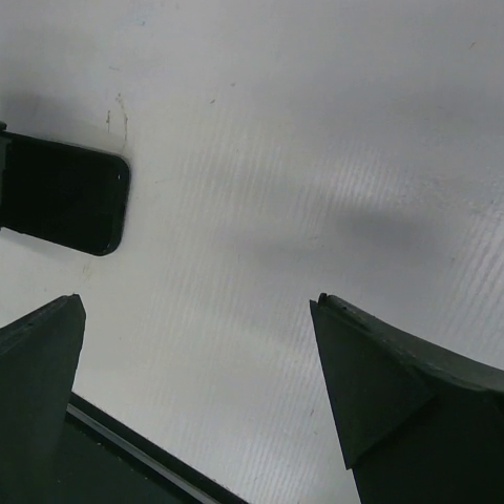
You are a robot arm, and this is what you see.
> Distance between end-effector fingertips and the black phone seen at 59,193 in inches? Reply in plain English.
About 8.1 inches from the black phone seen at 59,193.
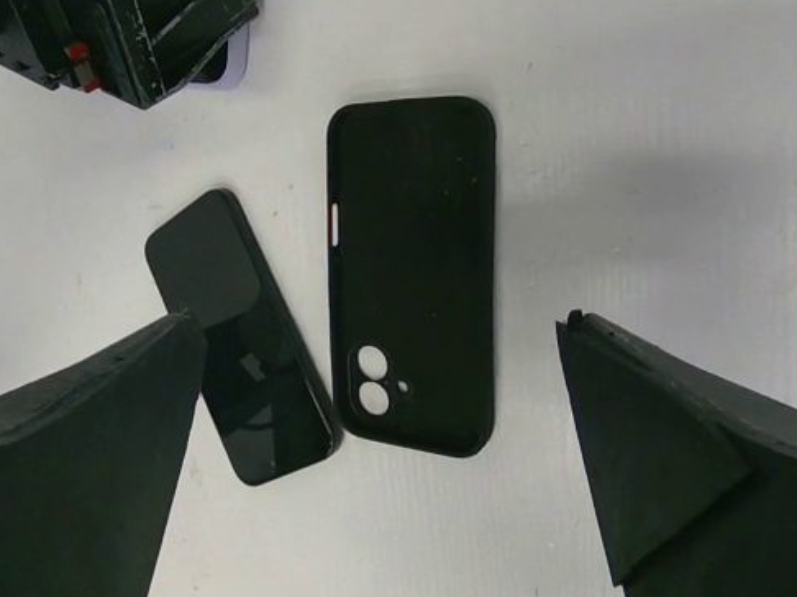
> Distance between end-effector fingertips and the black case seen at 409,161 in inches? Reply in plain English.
About 5.3 inches from the black case seen at 409,161.
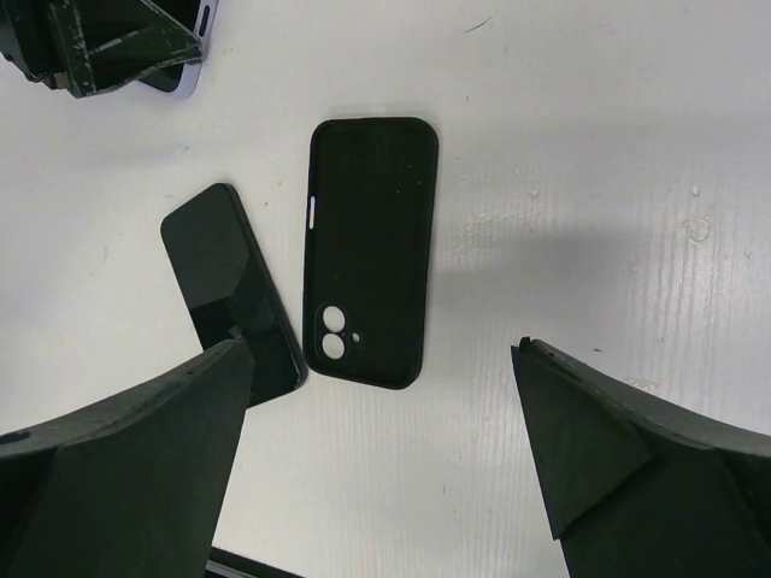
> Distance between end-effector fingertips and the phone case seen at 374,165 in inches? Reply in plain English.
About 5.7 inches from the phone case seen at 374,165.
